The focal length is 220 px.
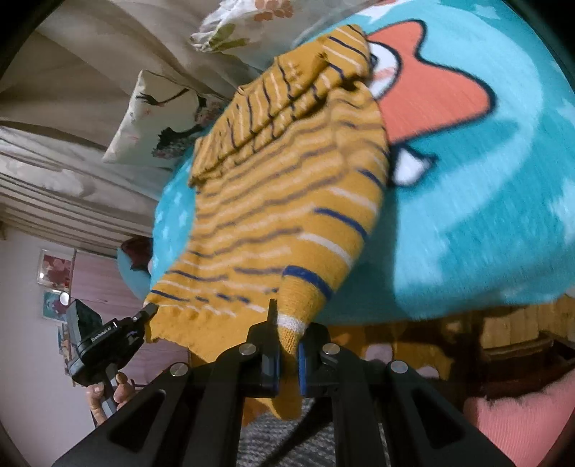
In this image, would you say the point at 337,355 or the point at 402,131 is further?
the point at 402,131

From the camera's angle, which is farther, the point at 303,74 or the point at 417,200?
the point at 303,74

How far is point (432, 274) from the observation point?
141 millimetres

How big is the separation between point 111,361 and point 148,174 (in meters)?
0.753

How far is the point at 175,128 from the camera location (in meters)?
0.506

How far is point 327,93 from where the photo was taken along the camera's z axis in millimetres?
214

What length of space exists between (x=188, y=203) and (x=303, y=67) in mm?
399

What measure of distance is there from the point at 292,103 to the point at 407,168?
0.619 ft

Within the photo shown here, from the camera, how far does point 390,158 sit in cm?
18.1

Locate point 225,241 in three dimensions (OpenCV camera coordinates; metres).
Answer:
(-0.082, -0.008, 0.299)

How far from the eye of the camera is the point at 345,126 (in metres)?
0.181

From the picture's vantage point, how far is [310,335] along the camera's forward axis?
9.2 centimetres

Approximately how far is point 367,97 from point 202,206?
33.1cm

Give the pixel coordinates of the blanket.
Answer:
(484,200)

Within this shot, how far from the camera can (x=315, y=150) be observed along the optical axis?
0.702 feet

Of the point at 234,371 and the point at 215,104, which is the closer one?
the point at 234,371

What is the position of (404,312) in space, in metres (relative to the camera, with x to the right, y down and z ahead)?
(0.106, 0.058, 0.168)

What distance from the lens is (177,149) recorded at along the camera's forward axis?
1.951ft
